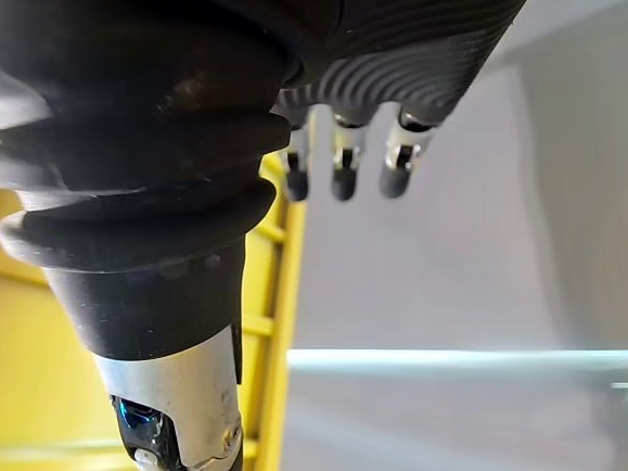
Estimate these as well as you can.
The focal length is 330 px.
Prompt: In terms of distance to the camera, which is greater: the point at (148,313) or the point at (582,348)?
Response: Between the point at (148,313) and the point at (582,348), the more distant from the lens is the point at (582,348).

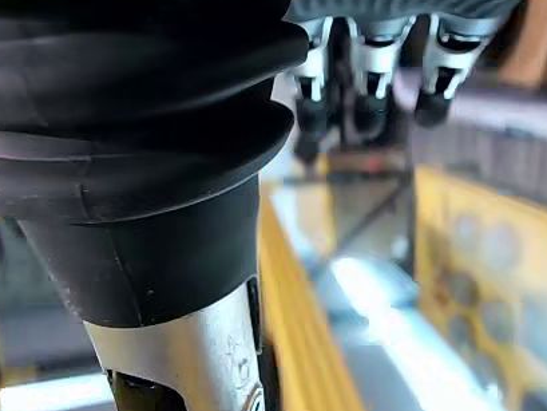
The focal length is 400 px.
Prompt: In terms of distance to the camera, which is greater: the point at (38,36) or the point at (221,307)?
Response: Between the point at (38,36) and the point at (221,307), the more distant from the lens is the point at (221,307).

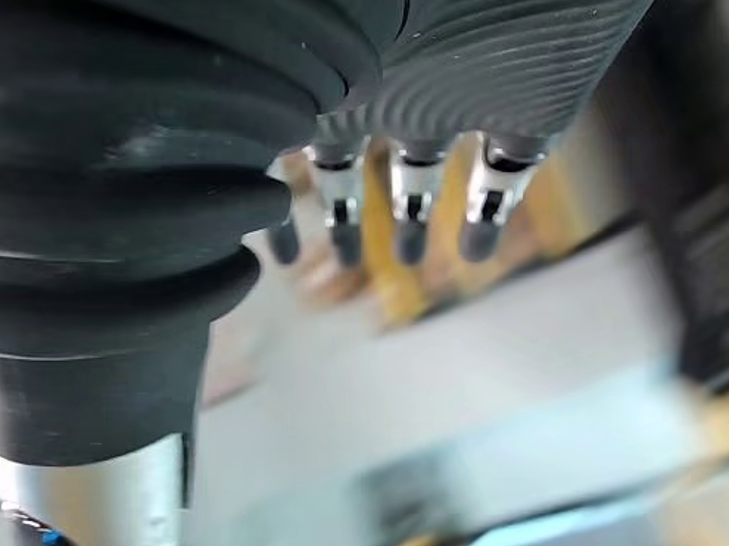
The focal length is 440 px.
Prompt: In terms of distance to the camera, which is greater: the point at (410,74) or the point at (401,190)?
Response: Between the point at (410,74) and the point at (401,190), the more distant from the lens is the point at (401,190).

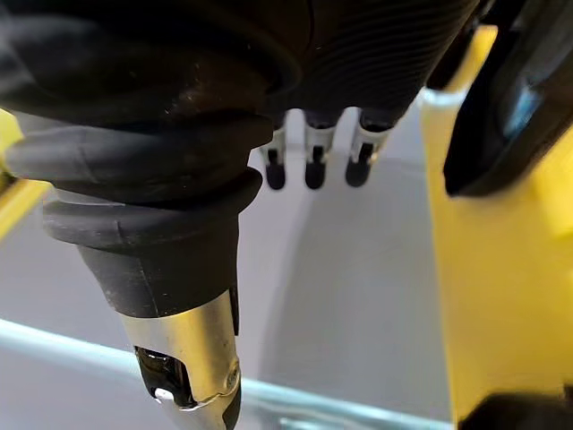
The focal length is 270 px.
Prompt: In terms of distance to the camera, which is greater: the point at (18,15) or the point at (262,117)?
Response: Between the point at (18,15) and the point at (262,117), the more distant from the lens is the point at (262,117).

